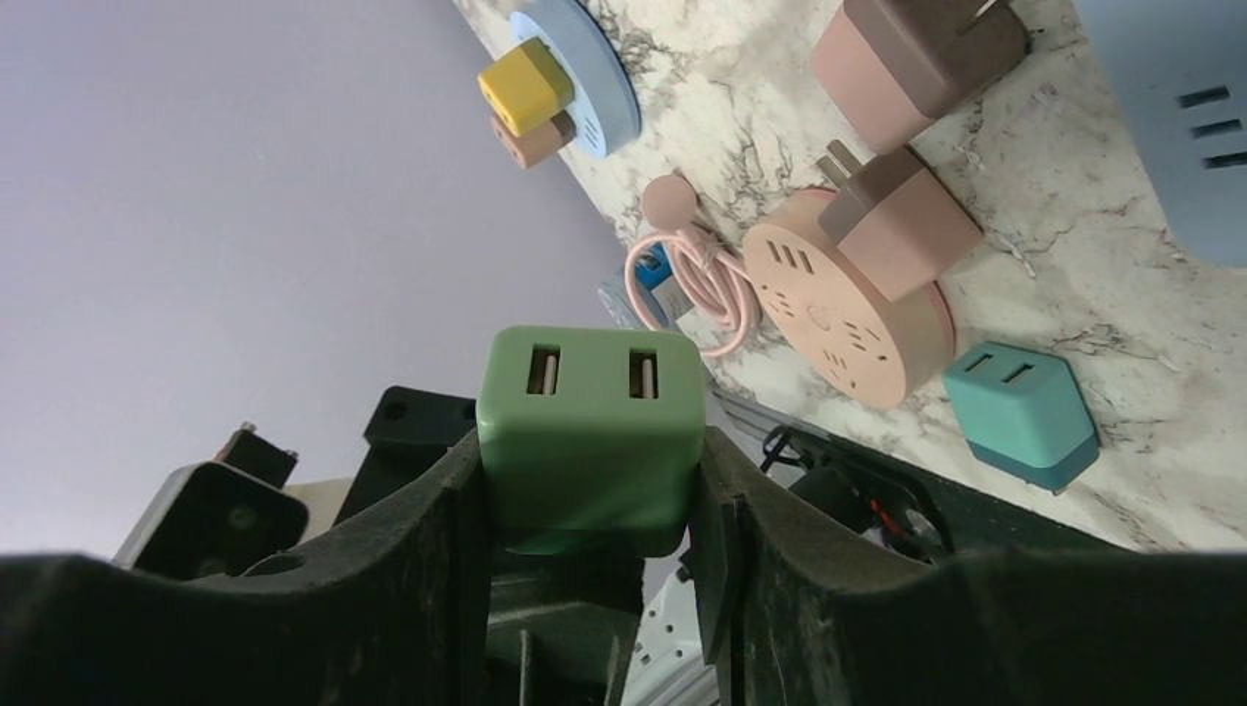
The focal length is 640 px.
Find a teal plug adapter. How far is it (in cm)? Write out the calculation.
Location: (1010, 386)
Endpoints: (992, 342), (1054, 492)
Span in the image = sqrt((1054 - 992)^2 + (492 - 342)^2) = 162 px
Actual span: about 5.8 cm
Distance from the camera = focal length * actual span / span in the image = 640 * 5.8 / 162 = 22.9 cm
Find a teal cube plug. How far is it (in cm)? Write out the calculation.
Location: (590, 403)
Endpoints: (479, 439), (700, 442)
Span in the image = sqrt((700 - 479)^2 + (442 - 439)^2) = 221 px
Actual span: about 3.8 cm
Distance from the camera = focal length * actual span / span in the image = 640 * 3.8 / 221 = 11.0 cm
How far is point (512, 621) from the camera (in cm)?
13.7
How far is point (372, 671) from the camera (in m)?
0.065
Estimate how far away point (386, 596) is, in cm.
6.9
